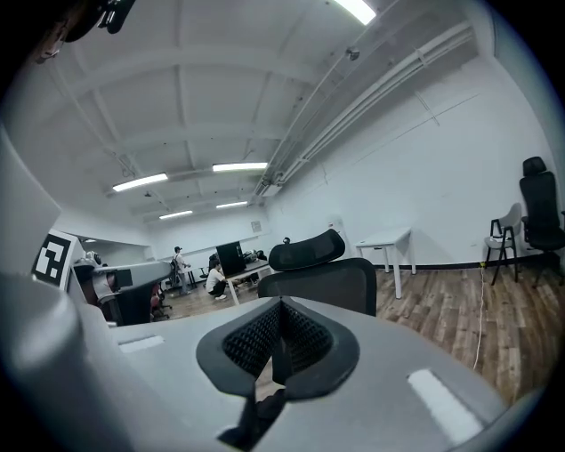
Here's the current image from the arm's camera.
Q1. Pick the farther one: the chair at pixel 323,283 or the point at 367,179. Use a full sentence.
A1. Between the chair at pixel 323,283 and the point at 367,179, the object deeper in the scene is the point at 367,179.

Q2. How far is the point at 237,275 from where the picture was taken? Use a full sentence.
A2. Relative to the camera, the point at 237,275 sits at a depth of 1.95 m.

Q3. depth from camera for the point at 199,221
Use a full sentence.
A3. Seen from the camera, the point at 199,221 lies at a depth of 5.05 m.

Q4. Less than 2 m between the lens and the point at 200,302? Answer yes or no.
A4. No

Q5. When you look at this photo, can you tell me which of the two, the point at 367,169 or the point at 168,252, is positioned farther away from the camera that took it? Use a full sentence.
A5. Depth comparison of the point at 367,169 and the point at 168,252: the farther is the point at 168,252.

Q6. How far off is the point at 344,226 from whoever took this picture? Use a full sentence.
A6. The distance between the lens and the point at 344,226 is 2.93 m.

Q7. Please give distance of the point at 237,275 from the chair at pixel 323,283. Use a full sentence.
A7. Taking depth into account, the point at 237,275 and the chair at pixel 323,283 are 1.73 m apart.

